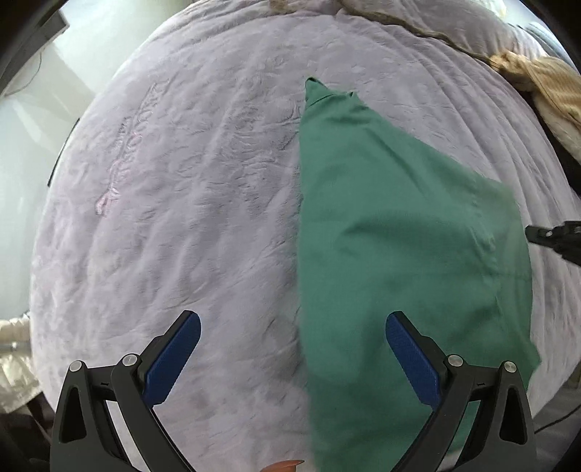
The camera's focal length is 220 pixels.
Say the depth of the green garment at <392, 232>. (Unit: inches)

5.6 in

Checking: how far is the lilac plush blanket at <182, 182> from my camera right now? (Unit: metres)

0.222 m

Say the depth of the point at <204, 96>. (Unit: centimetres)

25.6 cm

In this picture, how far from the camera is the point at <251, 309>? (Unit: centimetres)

18.3 cm

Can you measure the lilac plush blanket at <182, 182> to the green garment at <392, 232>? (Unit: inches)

8.5 in

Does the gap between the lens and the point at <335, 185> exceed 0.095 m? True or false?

true

